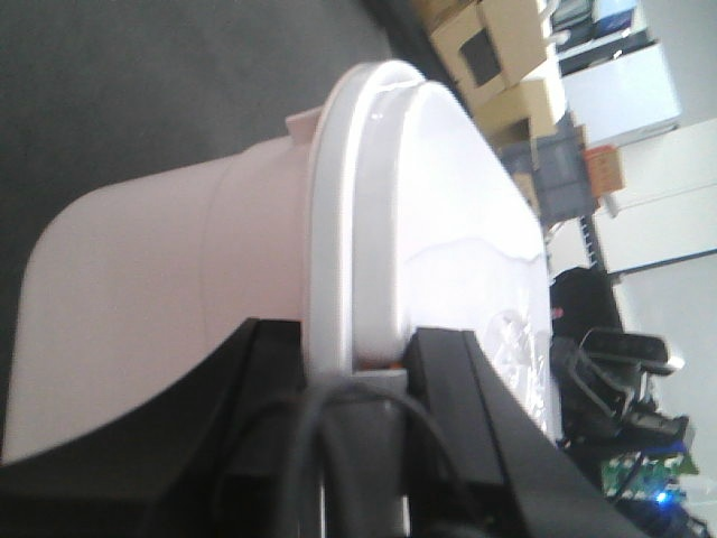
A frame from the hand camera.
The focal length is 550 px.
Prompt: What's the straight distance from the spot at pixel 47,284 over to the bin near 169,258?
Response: 57mm

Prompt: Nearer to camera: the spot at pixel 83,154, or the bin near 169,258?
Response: the bin near 169,258

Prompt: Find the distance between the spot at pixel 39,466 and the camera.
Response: 66mm

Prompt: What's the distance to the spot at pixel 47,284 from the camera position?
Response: 205mm

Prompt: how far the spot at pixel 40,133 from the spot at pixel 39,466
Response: 287mm

